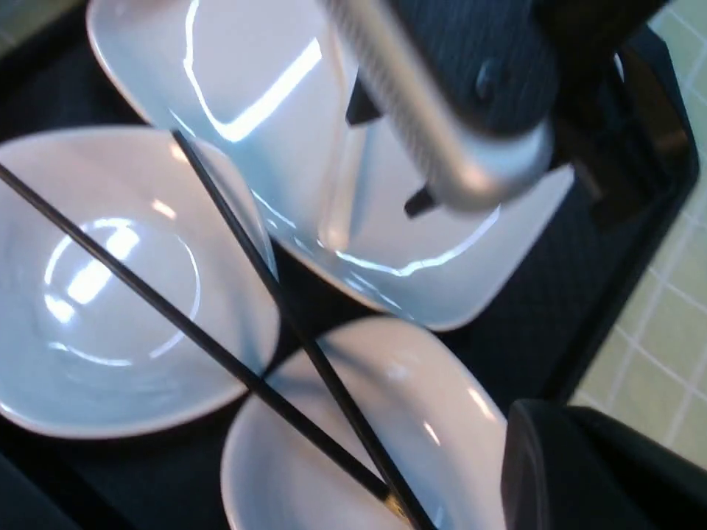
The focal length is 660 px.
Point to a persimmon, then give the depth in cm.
not in frame
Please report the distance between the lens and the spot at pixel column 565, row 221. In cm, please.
37.8
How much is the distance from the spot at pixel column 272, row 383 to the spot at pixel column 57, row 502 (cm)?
9.1
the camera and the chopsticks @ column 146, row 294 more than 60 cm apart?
no
